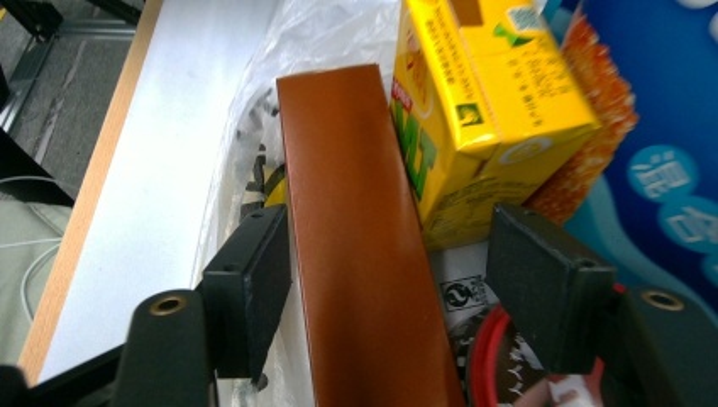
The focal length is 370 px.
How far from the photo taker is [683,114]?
9.2 cm

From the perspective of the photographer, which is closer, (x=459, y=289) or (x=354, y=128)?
(x=354, y=128)

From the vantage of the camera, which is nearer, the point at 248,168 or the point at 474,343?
the point at 474,343

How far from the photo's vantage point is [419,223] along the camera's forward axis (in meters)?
0.142

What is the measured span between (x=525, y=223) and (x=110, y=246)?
20.6cm

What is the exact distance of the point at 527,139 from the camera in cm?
9.8

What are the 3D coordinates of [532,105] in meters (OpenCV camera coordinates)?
(0.047, -0.027, 0.099)

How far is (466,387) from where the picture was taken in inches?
4.64

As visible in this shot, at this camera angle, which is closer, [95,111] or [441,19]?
[441,19]

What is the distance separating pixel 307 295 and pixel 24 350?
161 millimetres

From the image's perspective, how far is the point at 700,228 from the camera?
0.092m

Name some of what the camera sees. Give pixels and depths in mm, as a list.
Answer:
- yellow carton (481,102): 100 mm
- long brown box (364,246): 137 mm

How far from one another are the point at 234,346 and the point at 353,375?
6.4cm

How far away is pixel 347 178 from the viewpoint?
0.148m

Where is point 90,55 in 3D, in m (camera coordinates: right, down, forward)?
(-0.819, -0.459, 1.118)

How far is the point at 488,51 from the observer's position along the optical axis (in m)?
0.105

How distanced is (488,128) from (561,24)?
0.220ft

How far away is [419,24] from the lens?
0.365ft
